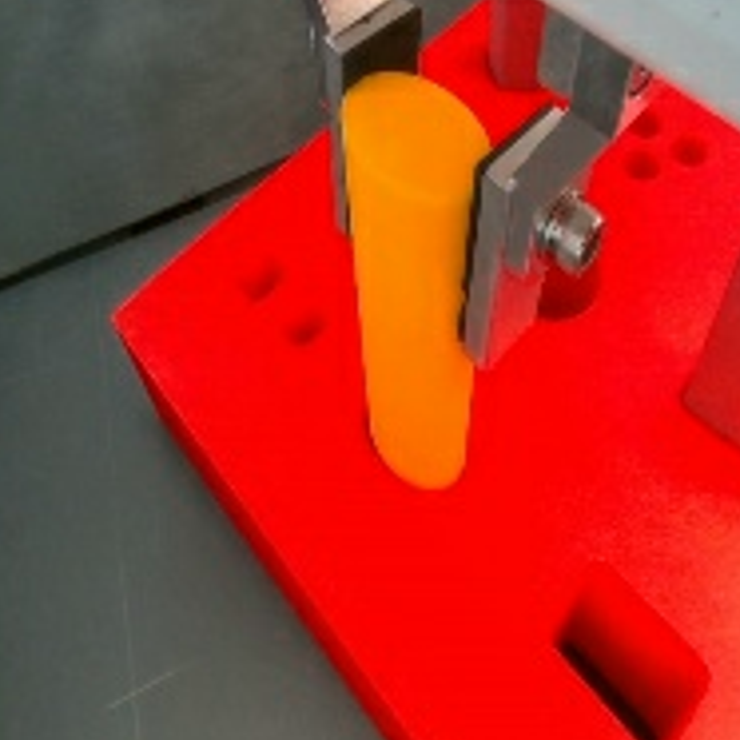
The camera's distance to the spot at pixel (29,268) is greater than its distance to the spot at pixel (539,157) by 8.2 inches.
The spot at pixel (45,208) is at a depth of 12.1 inches.
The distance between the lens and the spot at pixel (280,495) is 7.4 inches.
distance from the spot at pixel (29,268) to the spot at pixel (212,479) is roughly 6.5 inches
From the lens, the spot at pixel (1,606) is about 9.2 inches away.
